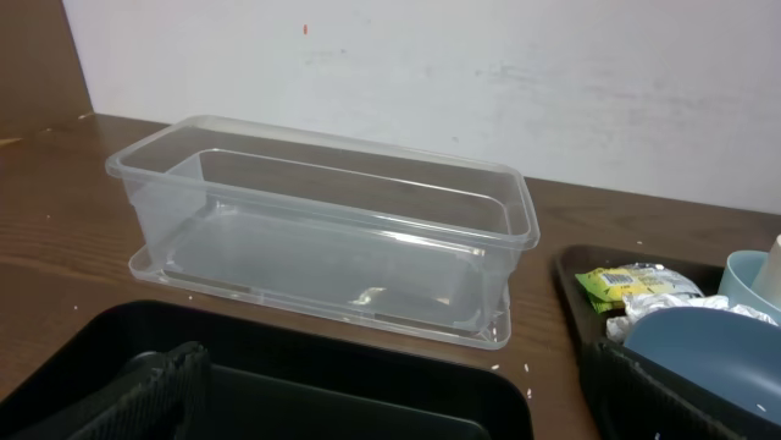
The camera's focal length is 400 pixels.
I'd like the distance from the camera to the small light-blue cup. 14.8 inches
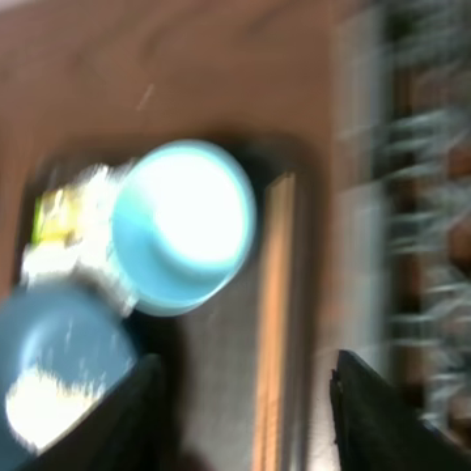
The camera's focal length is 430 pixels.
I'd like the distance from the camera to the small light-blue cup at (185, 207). 14.0 inches
